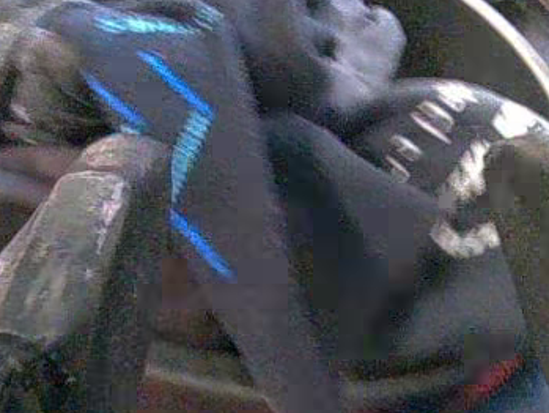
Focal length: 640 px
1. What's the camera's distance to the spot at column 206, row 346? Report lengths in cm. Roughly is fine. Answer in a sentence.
The spot at column 206, row 346 sits 17 cm from the camera.
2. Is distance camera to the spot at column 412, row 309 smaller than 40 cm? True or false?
True.
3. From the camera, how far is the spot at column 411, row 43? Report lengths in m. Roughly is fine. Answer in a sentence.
Seen from the camera, the spot at column 411, row 43 lies at a depth of 0.36 m.
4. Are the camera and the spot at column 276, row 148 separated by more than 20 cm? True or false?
False.
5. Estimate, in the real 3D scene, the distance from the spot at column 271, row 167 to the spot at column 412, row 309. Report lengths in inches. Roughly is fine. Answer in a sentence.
The spot at column 271, row 167 and the spot at column 412, row 309 are 2 in apart.
